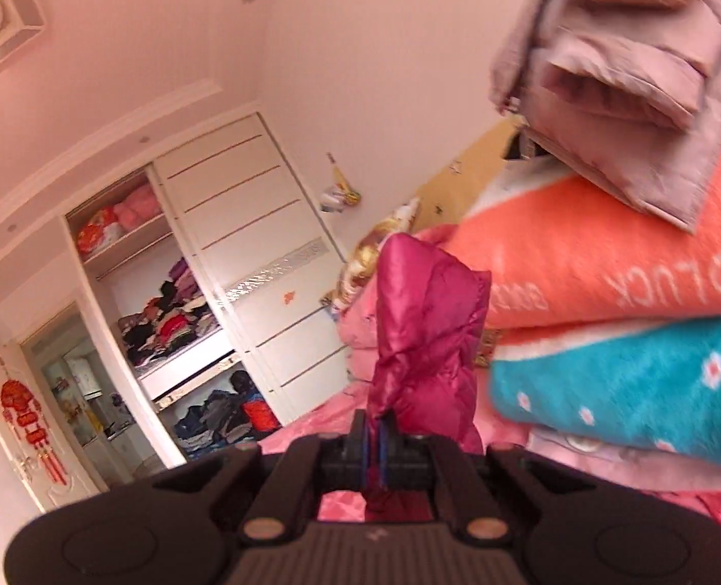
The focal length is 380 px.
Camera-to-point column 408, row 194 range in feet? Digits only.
5.0
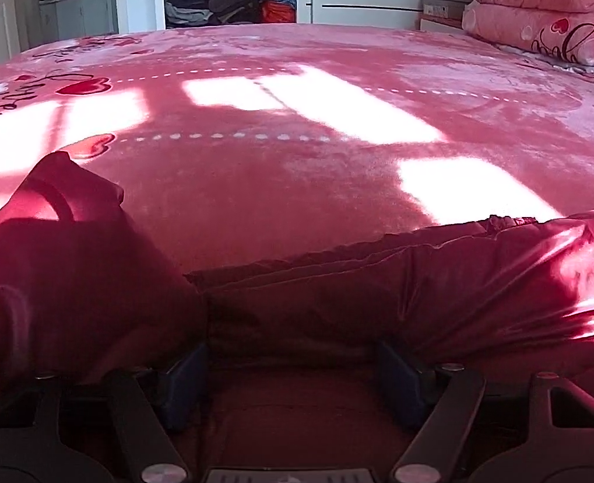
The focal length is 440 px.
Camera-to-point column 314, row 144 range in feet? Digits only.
1.1
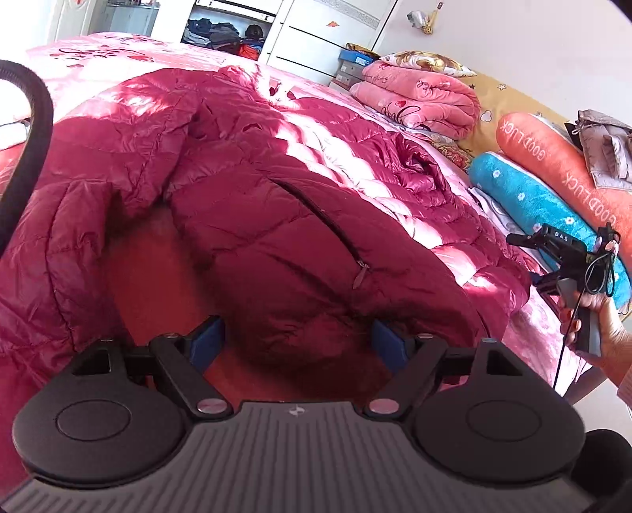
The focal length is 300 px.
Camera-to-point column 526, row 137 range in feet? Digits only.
2.0
